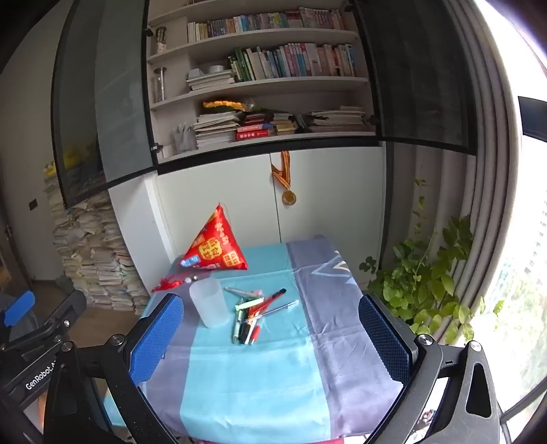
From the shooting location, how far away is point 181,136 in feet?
2.60

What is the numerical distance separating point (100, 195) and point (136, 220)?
12.42 inches

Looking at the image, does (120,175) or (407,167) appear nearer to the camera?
(120,175)

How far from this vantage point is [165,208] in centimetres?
88.7

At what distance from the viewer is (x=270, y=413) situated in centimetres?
24.6

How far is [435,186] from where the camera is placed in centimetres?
60.4

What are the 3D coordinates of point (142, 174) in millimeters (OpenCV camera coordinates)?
(-511, -235, 694)

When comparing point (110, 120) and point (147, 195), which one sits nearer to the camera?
point (110, 120)

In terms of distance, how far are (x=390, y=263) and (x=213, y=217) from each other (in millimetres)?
936

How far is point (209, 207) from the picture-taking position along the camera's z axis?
2.957 ft

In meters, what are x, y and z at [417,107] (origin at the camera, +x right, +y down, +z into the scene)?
(0.542, -0.468, 0.538)

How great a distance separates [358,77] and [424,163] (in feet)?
1.59

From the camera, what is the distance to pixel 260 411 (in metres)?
0.25

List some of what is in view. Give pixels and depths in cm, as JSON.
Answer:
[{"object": "frosted white plastic cup", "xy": [209, 302], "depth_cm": 40.7}, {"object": "red pyramid-shaped pouch", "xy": [216, 246], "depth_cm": 59.7}, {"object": "green plant", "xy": [430, 283], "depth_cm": 55.2}]

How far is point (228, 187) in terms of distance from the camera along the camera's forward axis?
2.852ft

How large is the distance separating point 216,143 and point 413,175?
2.827ft

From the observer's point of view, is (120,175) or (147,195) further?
(147,195)

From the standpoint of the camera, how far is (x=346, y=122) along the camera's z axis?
2.883 feet
